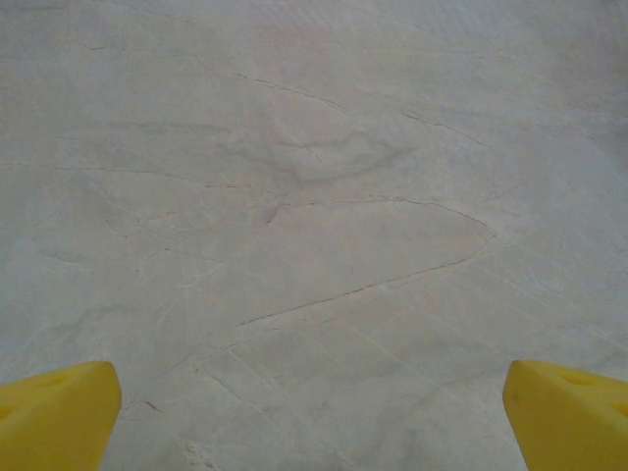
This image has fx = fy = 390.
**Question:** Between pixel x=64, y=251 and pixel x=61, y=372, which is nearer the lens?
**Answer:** Pixel x=61, y=372

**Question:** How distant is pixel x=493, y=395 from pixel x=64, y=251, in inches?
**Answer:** 7.0 inches

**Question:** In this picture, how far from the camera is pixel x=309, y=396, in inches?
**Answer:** 5.2 inches

